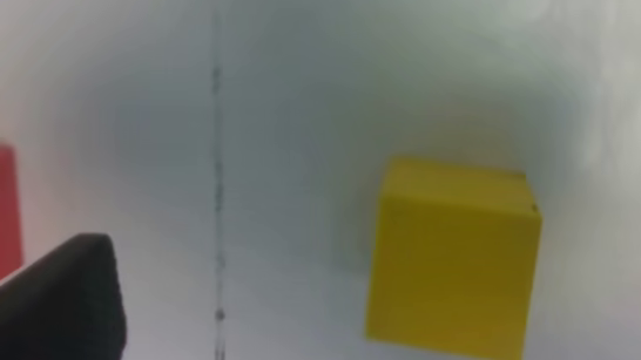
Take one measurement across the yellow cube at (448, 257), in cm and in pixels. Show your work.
Physical size ≈ 4.3 cm
Endpoints: (375, 246), (535, 271)
Size in the image = √((535 − 375)² + (271 − 246)²) = 162 px
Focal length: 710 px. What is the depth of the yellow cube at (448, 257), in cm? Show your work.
Distance from the camera = focal length × physical size / size in the image = 710 × 4.3 / 162 = 18.8 cm
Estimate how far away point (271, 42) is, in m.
0.22
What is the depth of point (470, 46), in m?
0.22
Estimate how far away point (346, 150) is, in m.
0.23
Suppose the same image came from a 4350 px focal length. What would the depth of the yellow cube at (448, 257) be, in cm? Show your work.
Distance from the camera = focal length × physical size / size in the image = 4350 × 4.3 / 162 = 115.5 cm
